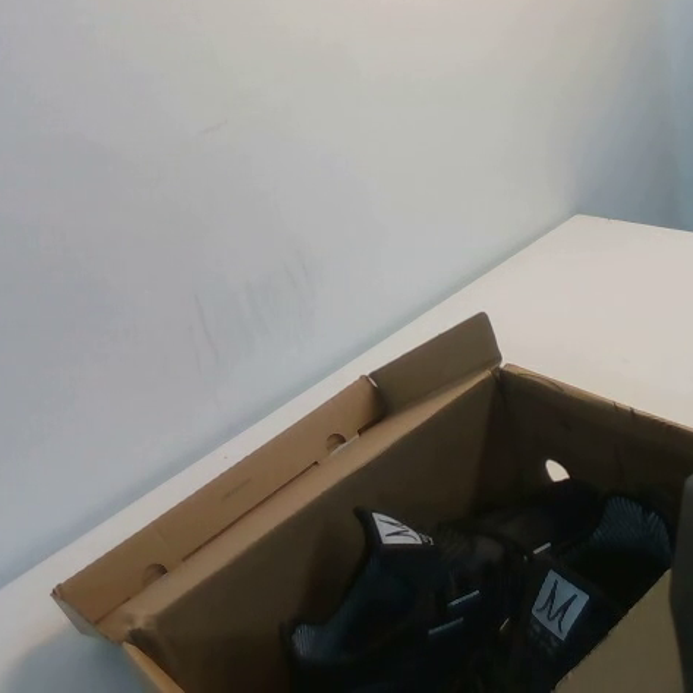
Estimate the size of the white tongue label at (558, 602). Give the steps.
True size: about 2.6 cm
Edges: (544, 626), (570, 583)
Apparent size = sqrt((570 - 544)^2 + (626 - 583)^2) = 50 px
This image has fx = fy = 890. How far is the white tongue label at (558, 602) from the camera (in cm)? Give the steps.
Distance from the camera = focal length * true size / apparent size = 890 * 2.6 / 50 = 46.3 cm
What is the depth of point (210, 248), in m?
0.809
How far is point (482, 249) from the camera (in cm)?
106.6
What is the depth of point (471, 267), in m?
1.059
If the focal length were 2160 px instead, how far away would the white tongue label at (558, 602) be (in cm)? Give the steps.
Distance from the camera = focal length * true size / apparent size = 2160 * 2.6 / 50 = 112.3 cm
